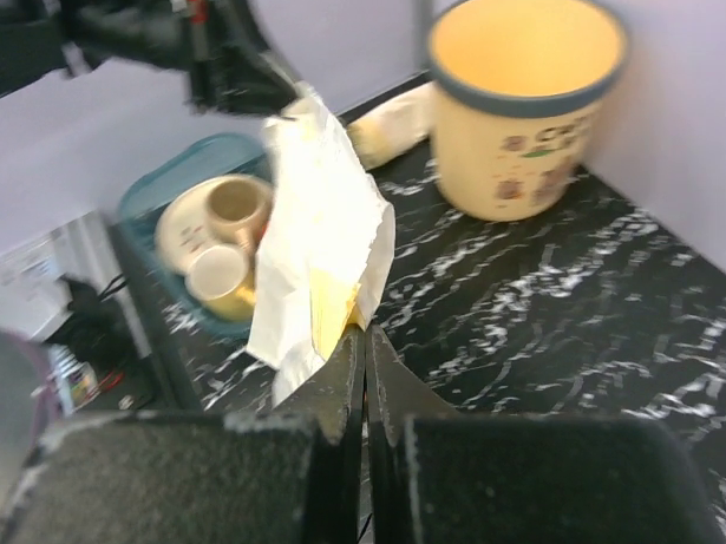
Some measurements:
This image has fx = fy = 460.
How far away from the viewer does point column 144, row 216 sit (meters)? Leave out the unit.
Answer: 0.780
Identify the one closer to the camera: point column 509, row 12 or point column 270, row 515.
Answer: point column 270, row 515
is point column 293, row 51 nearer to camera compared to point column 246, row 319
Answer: no
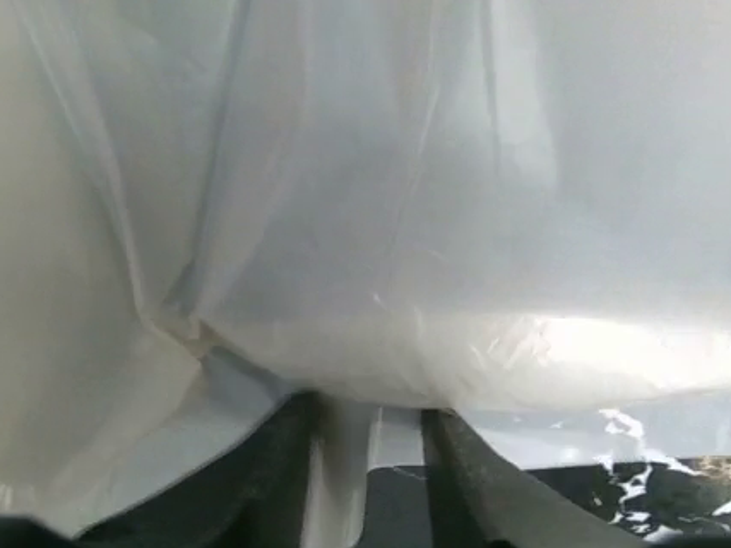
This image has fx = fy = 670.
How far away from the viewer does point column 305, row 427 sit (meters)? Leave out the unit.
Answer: 0.124
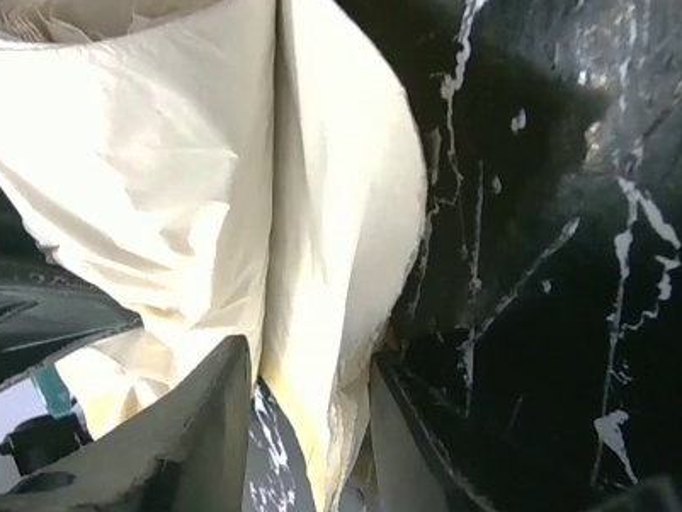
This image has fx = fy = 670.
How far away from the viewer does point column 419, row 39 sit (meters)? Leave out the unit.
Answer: 0.098
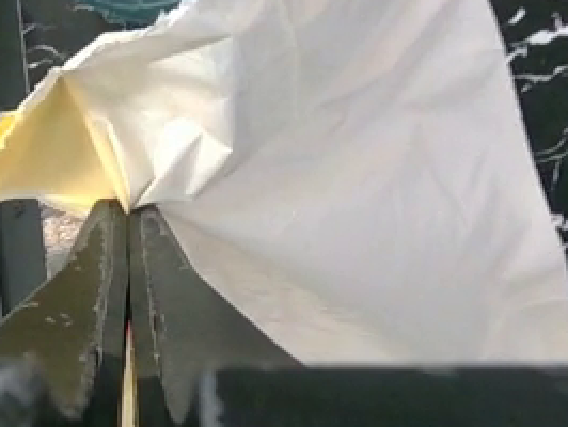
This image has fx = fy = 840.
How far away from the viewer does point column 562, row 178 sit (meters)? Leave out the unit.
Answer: 0.519
